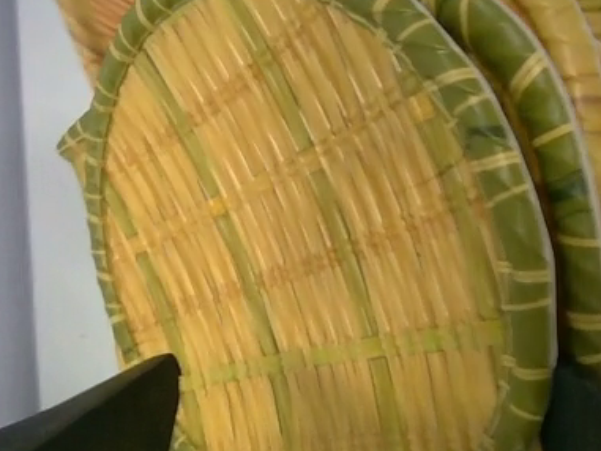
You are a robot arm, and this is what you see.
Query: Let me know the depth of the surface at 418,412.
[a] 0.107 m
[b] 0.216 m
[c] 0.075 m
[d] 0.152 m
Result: [d] 0.152 m
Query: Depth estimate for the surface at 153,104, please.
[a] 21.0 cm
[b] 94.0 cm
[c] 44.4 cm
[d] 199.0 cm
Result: [a] 21.0 cm
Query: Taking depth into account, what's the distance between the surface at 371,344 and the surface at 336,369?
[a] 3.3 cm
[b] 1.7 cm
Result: [b] 1.7 cm
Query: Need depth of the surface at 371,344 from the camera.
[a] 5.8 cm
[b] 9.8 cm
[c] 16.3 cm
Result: [c] 16.3 cm
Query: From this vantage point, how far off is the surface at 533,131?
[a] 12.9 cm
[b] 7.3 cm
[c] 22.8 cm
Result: [a] 12.9 cm
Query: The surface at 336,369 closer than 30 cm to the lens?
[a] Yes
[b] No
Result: [a] Yes
